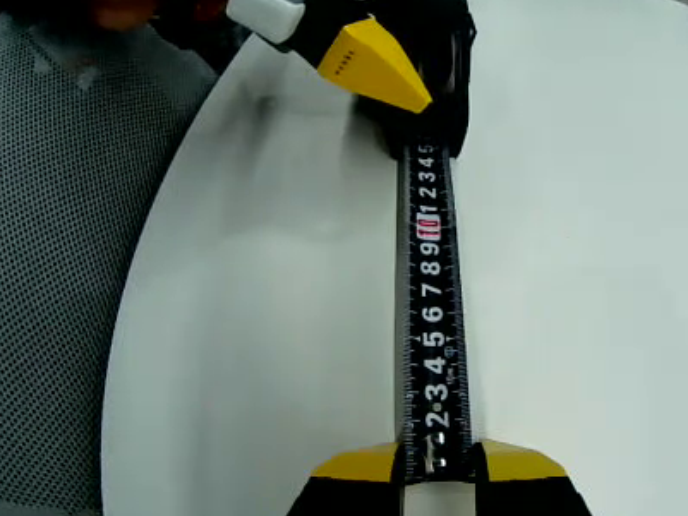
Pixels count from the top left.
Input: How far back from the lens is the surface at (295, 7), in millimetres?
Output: About 118mm.
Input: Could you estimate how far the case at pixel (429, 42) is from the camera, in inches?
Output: Roughly 5.4in.
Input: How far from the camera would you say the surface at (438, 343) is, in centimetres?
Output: Depth: 12.4cm.
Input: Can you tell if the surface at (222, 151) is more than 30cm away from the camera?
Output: no
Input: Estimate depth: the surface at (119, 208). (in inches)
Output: That's 9.0in.
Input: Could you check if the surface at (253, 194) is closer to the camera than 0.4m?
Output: yes
